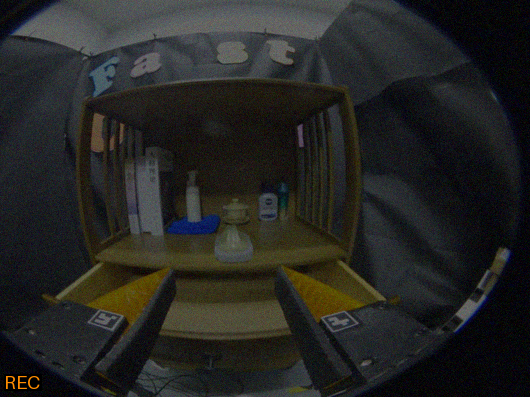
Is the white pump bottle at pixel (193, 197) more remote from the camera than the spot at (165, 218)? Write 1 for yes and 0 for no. 1
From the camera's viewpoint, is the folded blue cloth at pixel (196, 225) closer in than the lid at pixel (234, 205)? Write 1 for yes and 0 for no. 1
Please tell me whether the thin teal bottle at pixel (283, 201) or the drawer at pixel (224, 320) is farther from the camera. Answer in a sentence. The more distant is the thin teal bottle.
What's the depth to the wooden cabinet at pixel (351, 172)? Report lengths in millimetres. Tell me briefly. Roughly 353 mm.
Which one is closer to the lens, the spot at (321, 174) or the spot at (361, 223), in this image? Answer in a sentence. The spot at (321, 174) is closer to the camera.
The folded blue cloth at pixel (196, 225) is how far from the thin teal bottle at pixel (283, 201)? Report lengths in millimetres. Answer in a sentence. My estimate is 308 mm.
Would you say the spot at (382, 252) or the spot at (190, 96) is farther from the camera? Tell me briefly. Farther: the spot at (382, 252)
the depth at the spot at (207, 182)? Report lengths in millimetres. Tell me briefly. Around 647 mm.
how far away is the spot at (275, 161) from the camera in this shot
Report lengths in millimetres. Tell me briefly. About 677 mm.
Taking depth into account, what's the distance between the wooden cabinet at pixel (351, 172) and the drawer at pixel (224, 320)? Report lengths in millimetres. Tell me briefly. Straight line: 392 mm.
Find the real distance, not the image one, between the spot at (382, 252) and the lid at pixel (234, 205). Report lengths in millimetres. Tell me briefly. About 748 mm.
